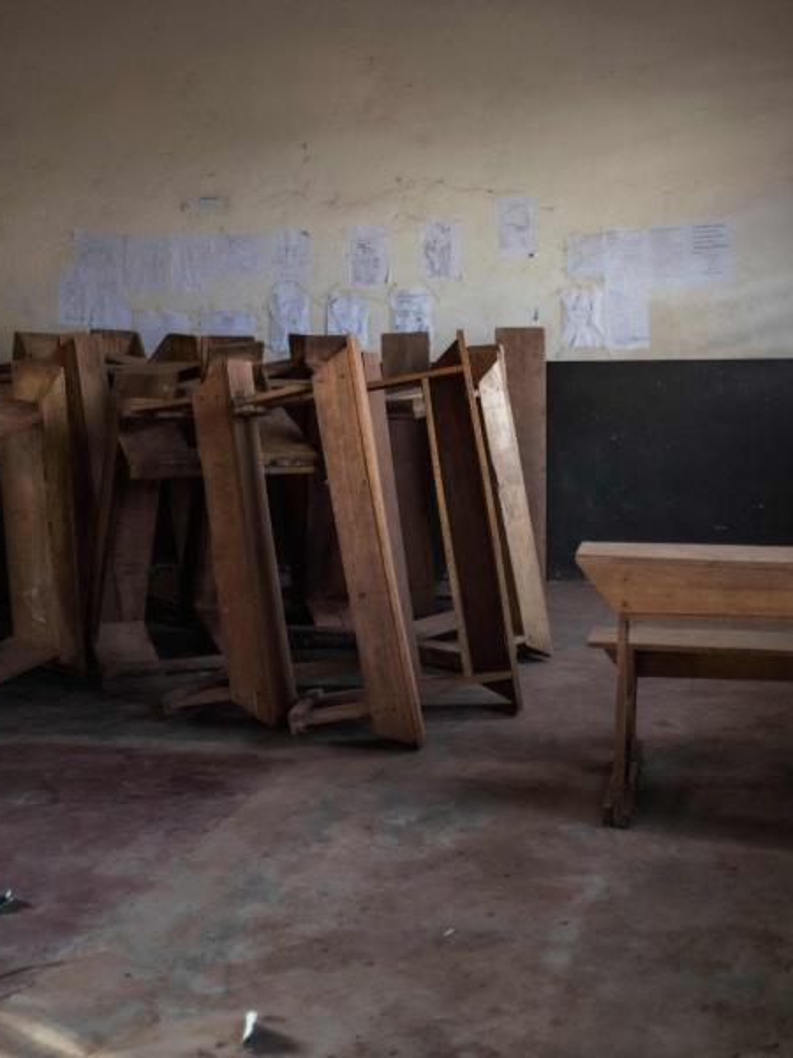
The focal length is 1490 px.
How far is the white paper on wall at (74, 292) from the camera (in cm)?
882.0
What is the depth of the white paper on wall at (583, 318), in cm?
839.1
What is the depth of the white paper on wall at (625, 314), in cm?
834.4
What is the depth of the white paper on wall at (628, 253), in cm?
828.9
